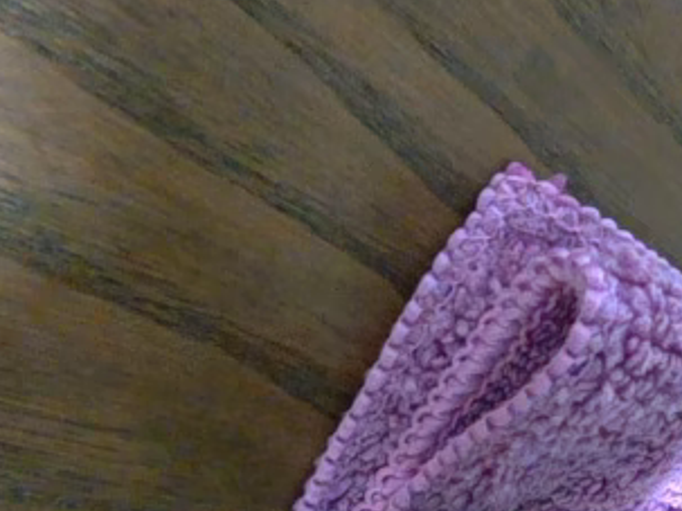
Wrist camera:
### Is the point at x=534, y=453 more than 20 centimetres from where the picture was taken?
no

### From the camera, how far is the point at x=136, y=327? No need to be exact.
~0.07 metres

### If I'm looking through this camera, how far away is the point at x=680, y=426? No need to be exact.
~0.10 metres

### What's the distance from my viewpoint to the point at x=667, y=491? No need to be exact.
~0.10 metres

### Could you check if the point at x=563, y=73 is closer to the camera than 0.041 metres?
no

